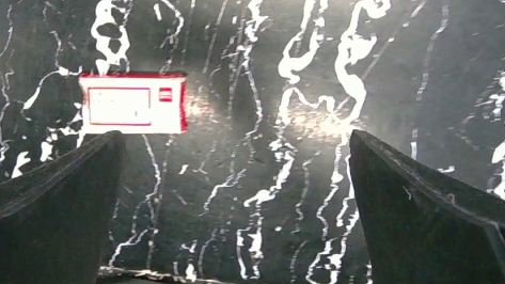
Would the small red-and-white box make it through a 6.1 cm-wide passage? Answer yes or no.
Yes.
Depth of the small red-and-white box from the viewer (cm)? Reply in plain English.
Maybe 28.3 cm.
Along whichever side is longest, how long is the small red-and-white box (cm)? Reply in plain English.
I'd guess 6.8 cm.
